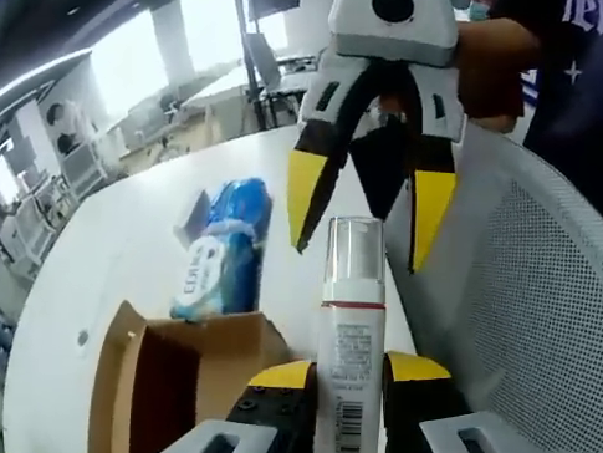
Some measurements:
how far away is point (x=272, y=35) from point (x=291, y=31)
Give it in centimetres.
32.5 cm
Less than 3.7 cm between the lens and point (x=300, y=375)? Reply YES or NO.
NO
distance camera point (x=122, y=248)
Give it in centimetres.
53.9 cm
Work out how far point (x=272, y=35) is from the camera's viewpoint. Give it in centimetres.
367.7 cm
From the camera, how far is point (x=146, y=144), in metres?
3.085 m
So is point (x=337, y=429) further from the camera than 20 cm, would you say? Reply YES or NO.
NO
